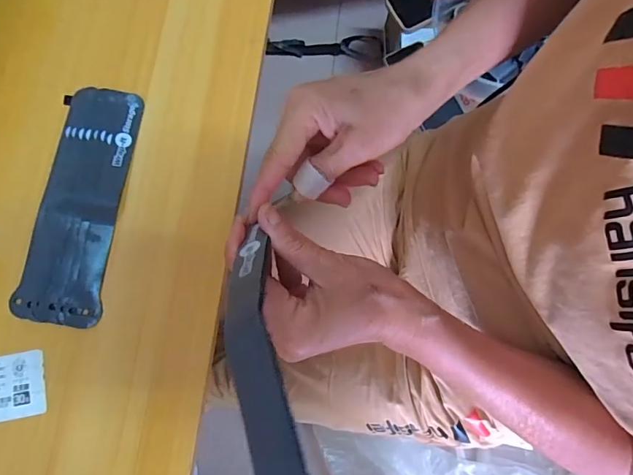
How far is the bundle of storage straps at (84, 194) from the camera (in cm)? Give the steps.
Edges: (101, 87), (53, 324)
True span ≈ 20.2 cm
Apparent span = √((101 - 53)² + (324 - 87)²) = 242 px
Focal length ≈ 410 px
Depth = focal length · true span / apparent span = 410 · 20.2 / 242 = 34.2 cm
